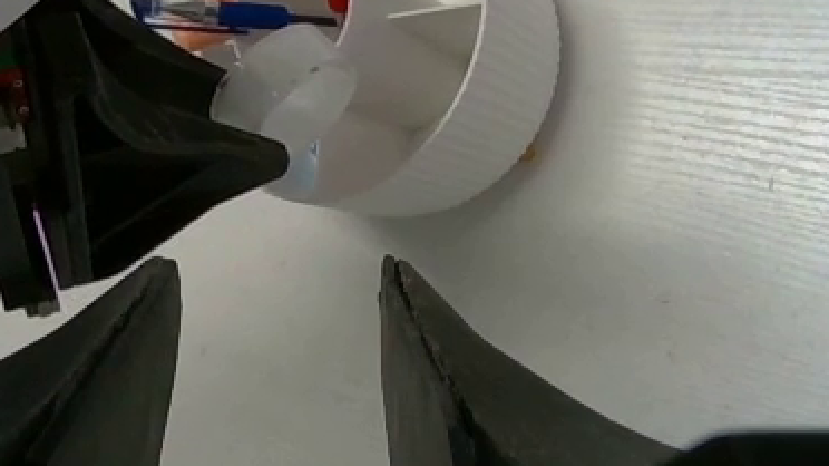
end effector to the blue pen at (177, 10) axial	19.1 cm
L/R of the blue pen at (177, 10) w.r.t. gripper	Left
